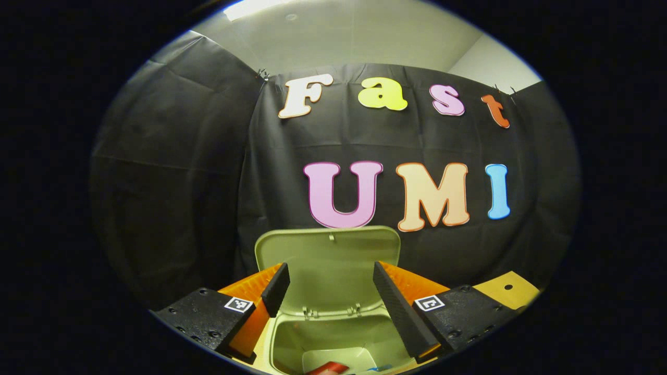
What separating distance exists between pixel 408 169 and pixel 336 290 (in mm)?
535

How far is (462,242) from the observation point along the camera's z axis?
498 mm

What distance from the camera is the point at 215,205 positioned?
0.52 metres

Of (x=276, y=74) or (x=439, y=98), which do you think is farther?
(x=276, y=74)

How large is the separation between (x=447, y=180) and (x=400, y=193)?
20.9 cm

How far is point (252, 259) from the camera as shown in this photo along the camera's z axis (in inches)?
25.60

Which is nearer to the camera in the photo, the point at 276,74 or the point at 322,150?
the point at 322,150

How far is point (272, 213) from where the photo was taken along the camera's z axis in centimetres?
66.3

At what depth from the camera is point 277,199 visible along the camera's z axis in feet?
2.16

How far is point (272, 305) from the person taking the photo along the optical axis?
81 millimetres

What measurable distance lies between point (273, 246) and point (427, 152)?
63.8 centimetres

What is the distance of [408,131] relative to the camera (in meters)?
0.58

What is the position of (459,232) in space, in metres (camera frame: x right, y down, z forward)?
(0.518, 0.199, 0.508)

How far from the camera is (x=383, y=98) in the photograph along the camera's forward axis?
1.978ft

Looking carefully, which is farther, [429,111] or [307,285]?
[429,111]

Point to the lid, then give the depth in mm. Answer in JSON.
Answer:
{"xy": [328, 265], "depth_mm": 176}

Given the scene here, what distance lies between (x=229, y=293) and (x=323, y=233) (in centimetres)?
11.9

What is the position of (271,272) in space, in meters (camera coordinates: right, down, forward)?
(-0.054, 0.082, 0.118)

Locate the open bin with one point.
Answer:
(333, 338)
